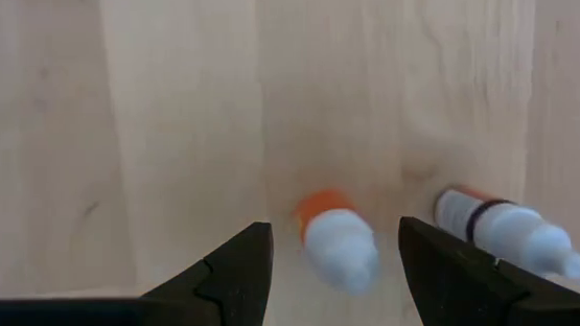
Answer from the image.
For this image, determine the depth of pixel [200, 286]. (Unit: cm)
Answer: 6.1 centimeters from the camera.
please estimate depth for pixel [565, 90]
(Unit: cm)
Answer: Around 12.0 centimeters.
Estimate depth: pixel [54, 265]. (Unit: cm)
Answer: It's about 11.8 centimeters away.
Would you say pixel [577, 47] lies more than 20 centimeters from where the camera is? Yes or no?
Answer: No
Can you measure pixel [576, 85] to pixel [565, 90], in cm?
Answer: About 0.4 centimeters.
